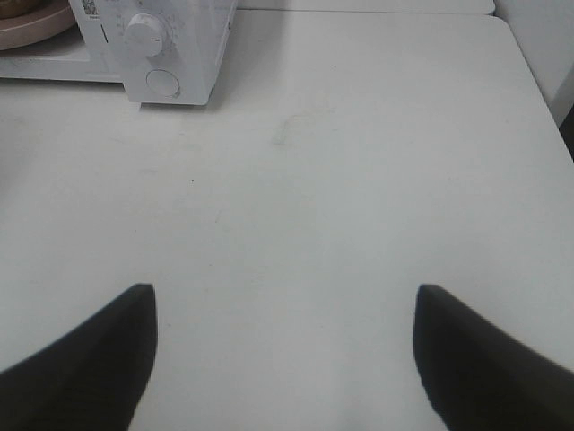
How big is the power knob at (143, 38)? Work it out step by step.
Actual size ≈ 4.1 cm
Endpoints: (134, 51), (158, 19)
Size in pixels = sqrt((158 - 134)^2 + (51 - 19)^2) = 40 px
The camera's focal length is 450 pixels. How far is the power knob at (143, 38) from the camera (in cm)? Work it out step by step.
Depth = focal length * actual size / size in pixels = 450 * 4.1 / 40 = 46.1 cm
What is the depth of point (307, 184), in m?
0.441
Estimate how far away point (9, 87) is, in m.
0.555
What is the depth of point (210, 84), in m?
0.516
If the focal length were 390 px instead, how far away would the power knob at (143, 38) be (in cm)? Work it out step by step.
Depth = focal length * actual size / size in pixels = 390 * 4.1 / 40 = 40.0 cm
